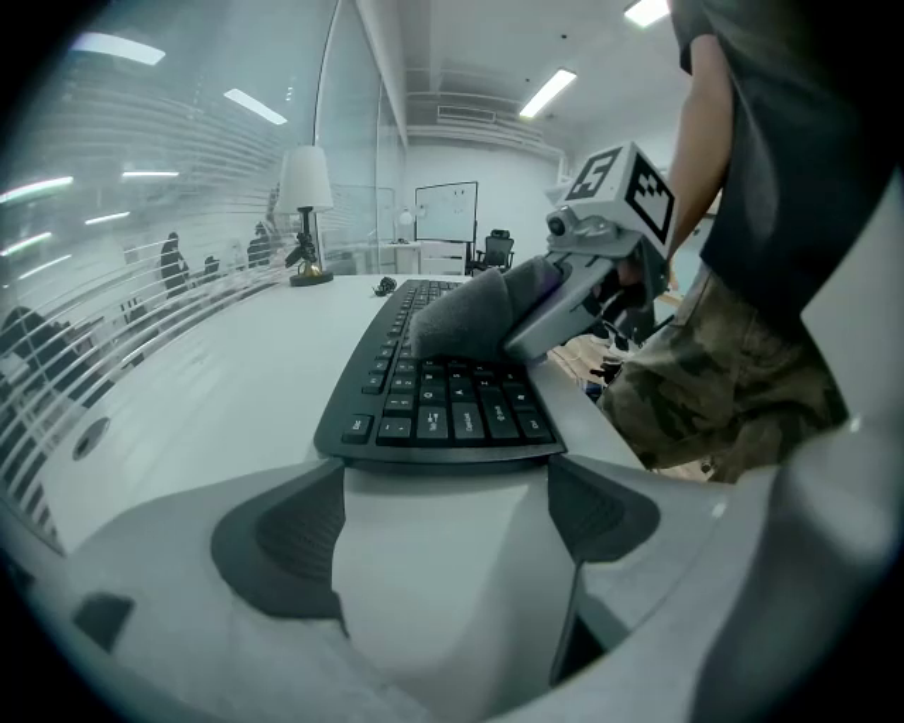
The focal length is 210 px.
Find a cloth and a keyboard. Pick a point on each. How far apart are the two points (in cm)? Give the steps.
Cloth: at (466, 314), depth: about 14.5 cm
Keyboard: at (437, 404), depth: about 12.5 cm
Offset across the image: about 6.1 cm
Depth offset = 14.5 - 12.5 = 2.0 cm
Distance = sqrt(offset across the image^2 + depth offset^2) = sqrt(6.1^2 + 2.0^2) = 6.4 cm
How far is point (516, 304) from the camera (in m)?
0.148
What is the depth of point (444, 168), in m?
2.894
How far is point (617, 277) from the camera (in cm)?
13.2
